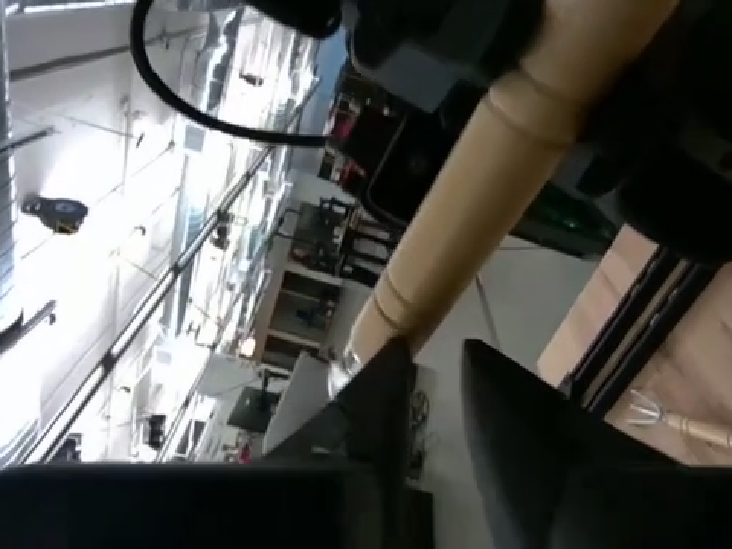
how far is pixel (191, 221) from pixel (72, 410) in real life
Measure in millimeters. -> roughly 1998 mm
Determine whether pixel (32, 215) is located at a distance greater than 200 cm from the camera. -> yes
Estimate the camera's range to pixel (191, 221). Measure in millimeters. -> roughly 5041 mm
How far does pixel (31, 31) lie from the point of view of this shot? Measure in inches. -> roughly 128.2 in
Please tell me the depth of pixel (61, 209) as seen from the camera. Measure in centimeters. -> roughly 376.2 cm
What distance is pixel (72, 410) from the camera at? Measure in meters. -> roughly 3.926 m
